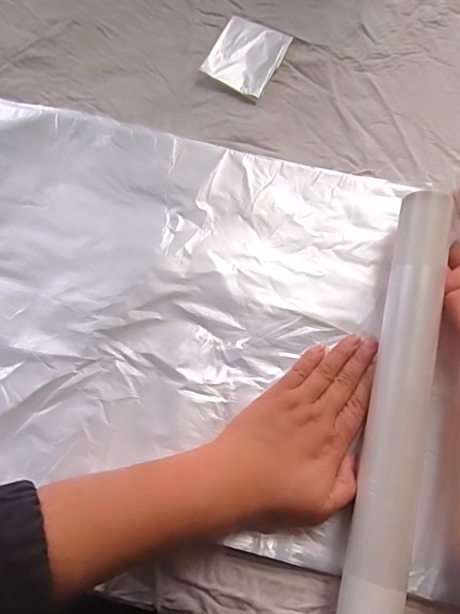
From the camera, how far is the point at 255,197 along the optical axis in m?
0.402

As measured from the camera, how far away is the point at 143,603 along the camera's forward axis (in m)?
0.319

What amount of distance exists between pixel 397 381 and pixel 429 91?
0.308m

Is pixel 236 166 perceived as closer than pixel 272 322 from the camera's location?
No

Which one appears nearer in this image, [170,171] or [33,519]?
[33,519]

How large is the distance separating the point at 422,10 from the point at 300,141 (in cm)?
21.5

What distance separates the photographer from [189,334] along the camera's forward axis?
0.363 metres

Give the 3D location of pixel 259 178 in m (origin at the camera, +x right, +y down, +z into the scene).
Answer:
(0.026, -0.111, 0.408)

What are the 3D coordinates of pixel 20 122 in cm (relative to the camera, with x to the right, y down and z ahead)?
(-18.7, -16.5, 41.8)

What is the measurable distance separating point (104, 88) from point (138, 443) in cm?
33.2

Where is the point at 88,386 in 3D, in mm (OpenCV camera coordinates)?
(-105, 59, 348)

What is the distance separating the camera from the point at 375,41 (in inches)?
18.78

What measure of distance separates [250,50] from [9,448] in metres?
0.416

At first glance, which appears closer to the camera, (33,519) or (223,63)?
(33,519)

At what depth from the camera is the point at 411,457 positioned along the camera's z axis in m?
0.309

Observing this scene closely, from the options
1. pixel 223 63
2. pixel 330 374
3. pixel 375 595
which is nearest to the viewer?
pixel 375 595

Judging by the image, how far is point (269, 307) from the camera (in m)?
0.372

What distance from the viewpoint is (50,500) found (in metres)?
0.256

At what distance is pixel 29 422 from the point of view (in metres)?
0.337

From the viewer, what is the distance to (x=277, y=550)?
0.317m

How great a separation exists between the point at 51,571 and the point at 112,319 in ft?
0.584

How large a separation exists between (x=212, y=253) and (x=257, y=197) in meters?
0.066

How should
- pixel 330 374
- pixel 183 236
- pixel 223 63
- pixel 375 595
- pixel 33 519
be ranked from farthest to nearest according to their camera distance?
pixel 223 63 → pixel 183 236 → pixel 330 374 → pixel 375 595 → pixel 33 519
